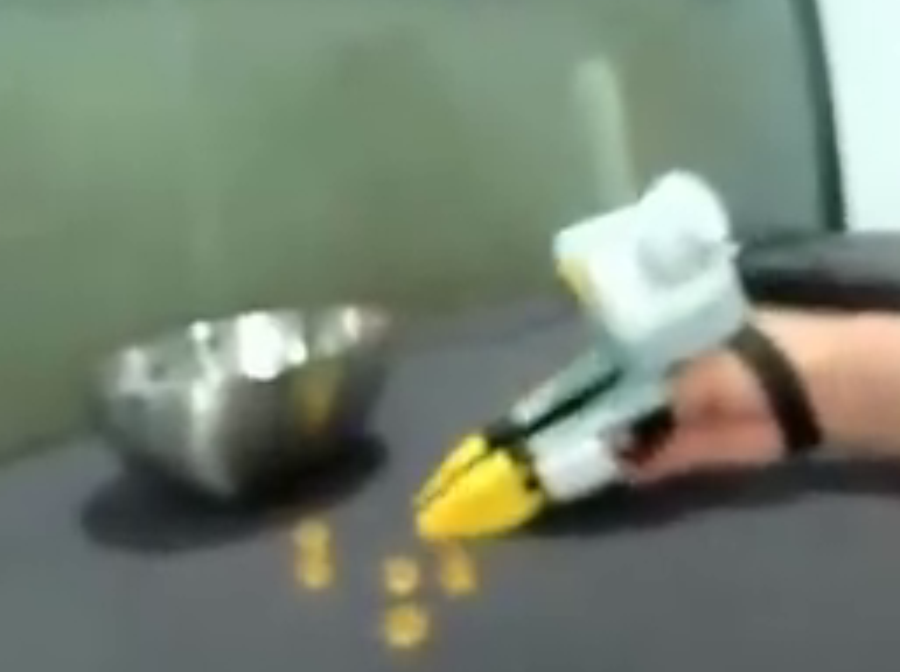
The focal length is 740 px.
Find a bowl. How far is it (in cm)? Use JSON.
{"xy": [243, 390], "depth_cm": 36.3}
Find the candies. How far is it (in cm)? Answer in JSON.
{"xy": [404, 575], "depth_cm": 33.2}
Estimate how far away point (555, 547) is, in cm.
33.3
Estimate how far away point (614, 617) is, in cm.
27.4
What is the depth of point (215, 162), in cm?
73.2
